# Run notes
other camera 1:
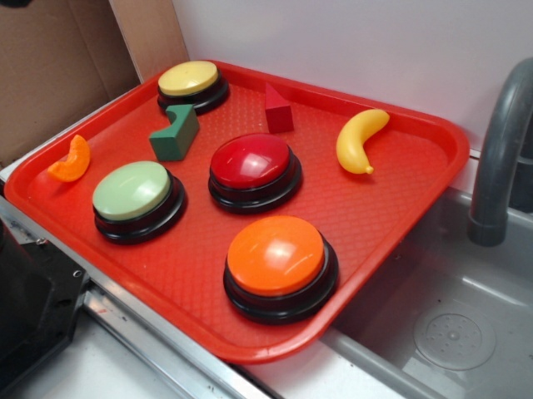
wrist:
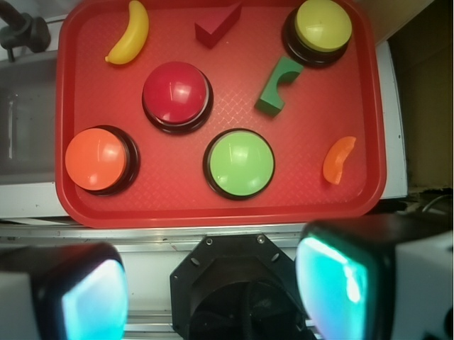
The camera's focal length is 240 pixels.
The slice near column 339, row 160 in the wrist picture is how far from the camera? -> 27.5 cm.
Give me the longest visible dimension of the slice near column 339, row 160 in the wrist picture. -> 5.8 cm.
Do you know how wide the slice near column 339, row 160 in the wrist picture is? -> 2.2 cm.
